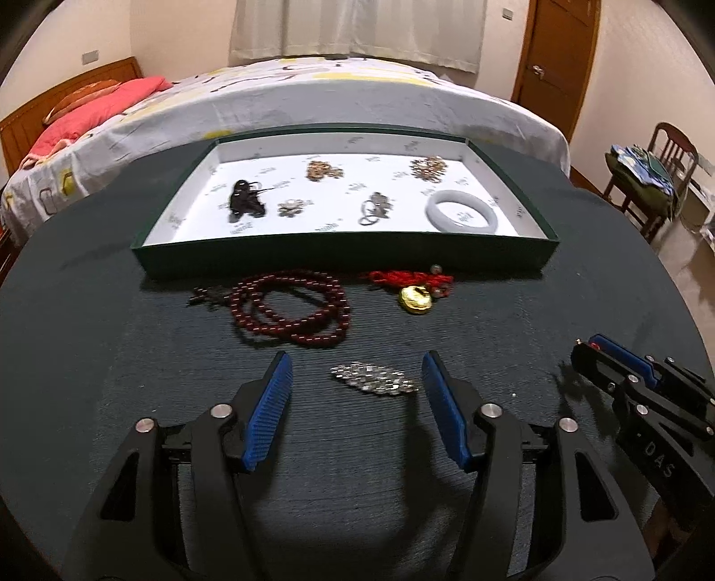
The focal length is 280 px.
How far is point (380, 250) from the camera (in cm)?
16.8
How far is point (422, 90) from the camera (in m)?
0.432
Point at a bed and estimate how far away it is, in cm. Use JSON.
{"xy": [312, 93], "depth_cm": 42.9}
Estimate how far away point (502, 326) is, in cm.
16.5
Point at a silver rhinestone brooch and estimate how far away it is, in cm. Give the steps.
Position in the image: (374, 378)
Edges: (330, 371), (417, 387)
Size in the image = √((417 - 330)² + (387 - 371)²) = 88 px
True size ≈ 4.6 cm
Distance from the camera = focal length × true size / size in the image = 280 × 4.6 / 88 = 14.6 cm
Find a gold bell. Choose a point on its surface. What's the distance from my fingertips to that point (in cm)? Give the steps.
Where the fingertips would meet: at (357, 360), depth ≈ 13.1 cm
Gold bell: at (415, 299), depth ≈ 16.8 cm
Ahead = object depth - fingertip depth = 16.8 - 13.1 = 3.7 cm
Right of the fingertips ≈ 3.6 cm
Down from the fingertips ≈ -2.8 cm
Total distance = √(ahead² + right² + down²) = √(3.7² + 3.6² + (-2.8)²) = 5.9 cm
